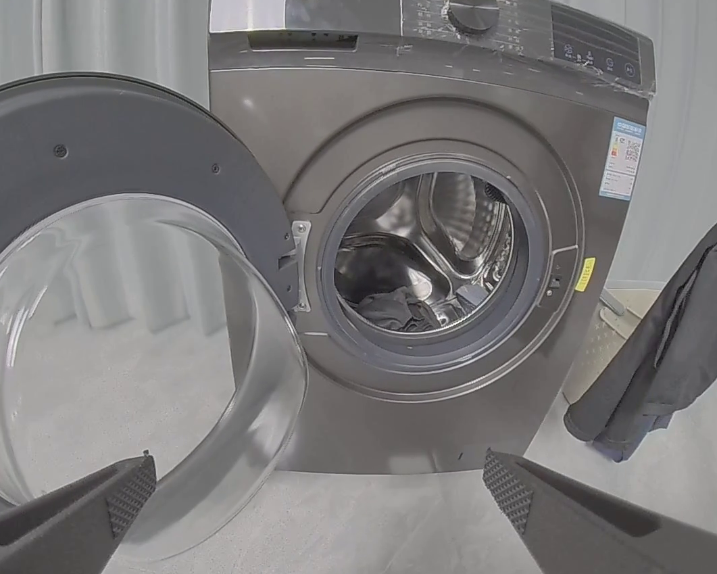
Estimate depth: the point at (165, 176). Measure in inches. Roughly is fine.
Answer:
9 in.
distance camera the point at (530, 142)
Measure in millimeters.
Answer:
410 mm.
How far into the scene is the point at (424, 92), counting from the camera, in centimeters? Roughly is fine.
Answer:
37 cm.
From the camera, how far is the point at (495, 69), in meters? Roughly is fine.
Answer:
0.36 m.
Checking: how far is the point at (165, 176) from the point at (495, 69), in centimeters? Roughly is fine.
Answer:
37 cm.
